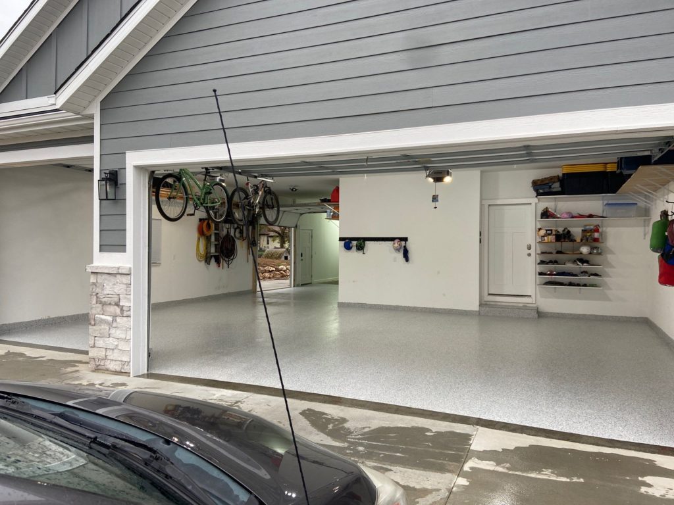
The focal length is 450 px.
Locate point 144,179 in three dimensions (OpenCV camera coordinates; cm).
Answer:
(-197, -75, 466)

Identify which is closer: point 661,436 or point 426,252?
point 661,436

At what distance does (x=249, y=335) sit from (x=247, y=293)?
19.6 ft

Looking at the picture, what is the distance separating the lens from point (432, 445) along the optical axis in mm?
2938

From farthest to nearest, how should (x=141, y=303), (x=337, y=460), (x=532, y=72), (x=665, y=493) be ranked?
(x=141, y=303) > (x=532, y=72) > (x=665, y=493) > (x=337, y=460)

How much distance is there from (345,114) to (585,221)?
649cm

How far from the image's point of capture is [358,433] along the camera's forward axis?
3.12 m

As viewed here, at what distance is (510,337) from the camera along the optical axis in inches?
257

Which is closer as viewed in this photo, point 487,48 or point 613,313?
point 487,48

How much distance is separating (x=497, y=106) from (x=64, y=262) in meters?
7.13

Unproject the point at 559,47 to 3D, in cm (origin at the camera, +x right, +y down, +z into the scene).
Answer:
(150, -138, 306)

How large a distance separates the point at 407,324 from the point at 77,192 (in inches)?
235

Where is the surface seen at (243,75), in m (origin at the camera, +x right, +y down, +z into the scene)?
(-0.84, -1.61, 4.12)

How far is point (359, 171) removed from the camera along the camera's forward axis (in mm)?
7637

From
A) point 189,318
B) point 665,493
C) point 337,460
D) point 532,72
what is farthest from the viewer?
point 189,318

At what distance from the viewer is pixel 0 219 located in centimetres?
648

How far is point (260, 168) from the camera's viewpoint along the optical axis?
21.3 ft

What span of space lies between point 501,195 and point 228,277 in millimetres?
6938

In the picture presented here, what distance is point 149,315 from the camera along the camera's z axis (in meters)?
4.80

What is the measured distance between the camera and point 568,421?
341cm

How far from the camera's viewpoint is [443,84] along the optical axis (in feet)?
11.1

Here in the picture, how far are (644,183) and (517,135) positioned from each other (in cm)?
398

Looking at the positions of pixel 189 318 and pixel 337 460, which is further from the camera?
pixel 189 318
